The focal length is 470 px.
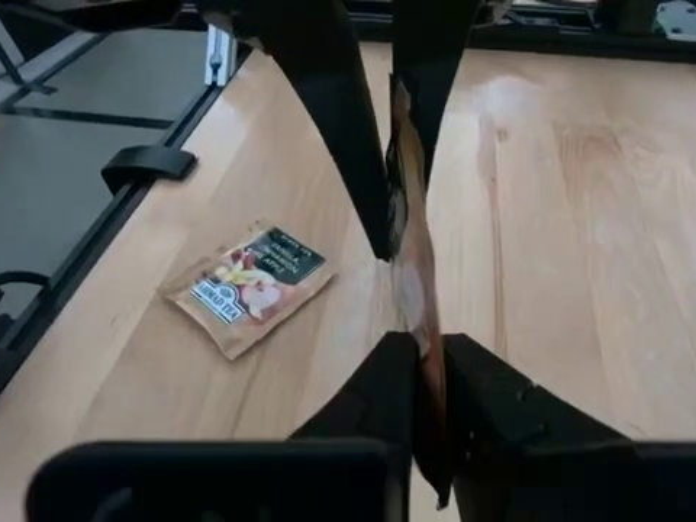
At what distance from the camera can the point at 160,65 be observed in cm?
231.8

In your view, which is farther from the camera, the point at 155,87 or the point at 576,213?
the point at 155,87

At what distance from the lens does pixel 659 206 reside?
290 mm

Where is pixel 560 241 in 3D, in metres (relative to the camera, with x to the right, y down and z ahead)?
(0.127, -0.012, 0.274)

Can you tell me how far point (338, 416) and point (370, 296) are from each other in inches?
7.40

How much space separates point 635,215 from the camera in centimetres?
28.6

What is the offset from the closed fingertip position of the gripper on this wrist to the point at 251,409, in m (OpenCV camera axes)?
(-0.060, 0.047, 0.105)

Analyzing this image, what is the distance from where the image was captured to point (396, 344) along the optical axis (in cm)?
9.5

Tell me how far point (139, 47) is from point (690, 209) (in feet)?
8.943

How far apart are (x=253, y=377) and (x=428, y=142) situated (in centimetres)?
14.9

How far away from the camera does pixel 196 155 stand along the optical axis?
348mm

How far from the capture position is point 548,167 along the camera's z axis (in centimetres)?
32.3

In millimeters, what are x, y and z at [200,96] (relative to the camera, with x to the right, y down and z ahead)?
(-123, -138, 406)

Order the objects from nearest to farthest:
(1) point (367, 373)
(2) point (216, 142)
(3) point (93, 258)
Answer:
1. (1) point (367, 373)
2. (3) point (93, 258)
3. (2) point (216, 142)

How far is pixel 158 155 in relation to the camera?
0.336m

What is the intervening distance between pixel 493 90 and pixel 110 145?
180.7cm

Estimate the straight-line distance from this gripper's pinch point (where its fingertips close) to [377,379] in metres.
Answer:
0.033

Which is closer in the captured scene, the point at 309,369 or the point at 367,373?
the point at 367,373

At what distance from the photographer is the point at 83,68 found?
2308mm

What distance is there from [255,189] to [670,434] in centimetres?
26.6

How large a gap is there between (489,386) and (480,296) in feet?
0.596

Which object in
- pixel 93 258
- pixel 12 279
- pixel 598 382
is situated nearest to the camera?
pixel 598 382

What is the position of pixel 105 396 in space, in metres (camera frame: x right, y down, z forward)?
(-0.110, 0.062, 0.221)

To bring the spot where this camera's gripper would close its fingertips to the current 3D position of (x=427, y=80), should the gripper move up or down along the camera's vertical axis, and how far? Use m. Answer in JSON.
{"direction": "up", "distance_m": 0.061}

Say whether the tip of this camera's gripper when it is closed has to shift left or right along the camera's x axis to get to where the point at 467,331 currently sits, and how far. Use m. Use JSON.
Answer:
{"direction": "right", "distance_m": 0.042}

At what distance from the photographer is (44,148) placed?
1853mm

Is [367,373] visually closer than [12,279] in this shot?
Yes
